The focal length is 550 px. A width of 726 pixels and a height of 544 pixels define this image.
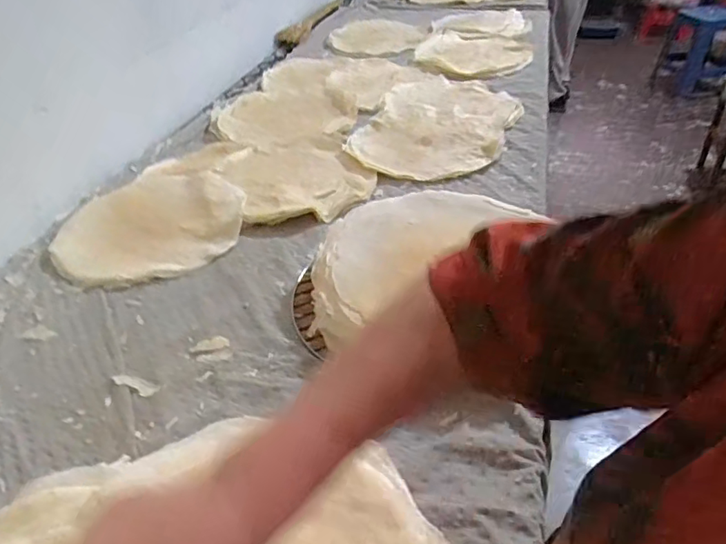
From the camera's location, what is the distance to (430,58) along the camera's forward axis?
1702 mm

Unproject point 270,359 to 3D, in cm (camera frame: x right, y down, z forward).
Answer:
(-14.3, 13.5, 85.1)

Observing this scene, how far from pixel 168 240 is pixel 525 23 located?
140.3cm

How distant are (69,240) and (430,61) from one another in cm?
114.9

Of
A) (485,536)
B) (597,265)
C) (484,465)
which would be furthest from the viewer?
(484,465)

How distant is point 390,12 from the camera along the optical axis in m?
2.009

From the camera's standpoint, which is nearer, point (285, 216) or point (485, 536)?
point (485, 536)

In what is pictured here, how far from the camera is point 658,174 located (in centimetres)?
239.7

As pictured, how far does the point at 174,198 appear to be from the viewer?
1.211m

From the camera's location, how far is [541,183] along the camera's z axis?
3.884ft

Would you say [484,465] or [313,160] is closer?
[484,465]

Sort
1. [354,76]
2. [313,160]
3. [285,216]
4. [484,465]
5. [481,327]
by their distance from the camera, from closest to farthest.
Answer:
1. [481,327]
2. [484,465]
3. [285,216]
4. [313,160]
5. [354,76]

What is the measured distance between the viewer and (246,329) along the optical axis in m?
0.912

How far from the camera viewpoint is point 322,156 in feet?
4.428

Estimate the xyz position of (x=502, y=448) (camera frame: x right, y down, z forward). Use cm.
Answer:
(17.3, 21.9, 68.5)

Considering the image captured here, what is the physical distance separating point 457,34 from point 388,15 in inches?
12.29

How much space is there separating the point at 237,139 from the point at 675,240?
1.337 metres

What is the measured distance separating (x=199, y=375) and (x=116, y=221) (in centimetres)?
51.0

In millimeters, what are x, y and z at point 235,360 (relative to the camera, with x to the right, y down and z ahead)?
(-197, 138, 853)

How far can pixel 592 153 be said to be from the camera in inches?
97.38

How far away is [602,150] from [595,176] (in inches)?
7.51

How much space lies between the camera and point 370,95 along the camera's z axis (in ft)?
5.179

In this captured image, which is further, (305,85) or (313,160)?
(305,85)
